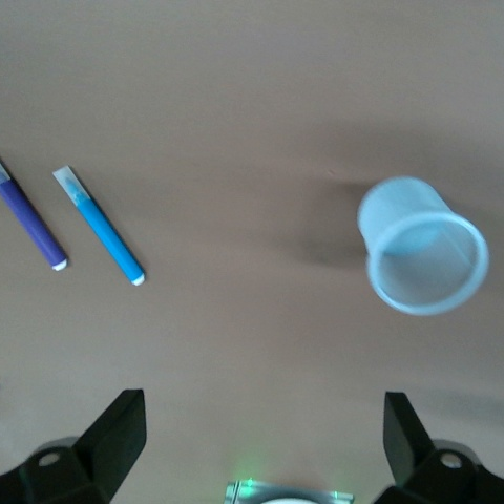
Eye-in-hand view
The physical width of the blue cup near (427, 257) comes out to 3.3 inches.
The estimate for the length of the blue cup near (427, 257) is 5.0 inches.
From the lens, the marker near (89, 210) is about 15.3 inches away.
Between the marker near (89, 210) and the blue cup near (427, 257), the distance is 12.9 inches.
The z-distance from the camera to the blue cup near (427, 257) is 15.4 inches.
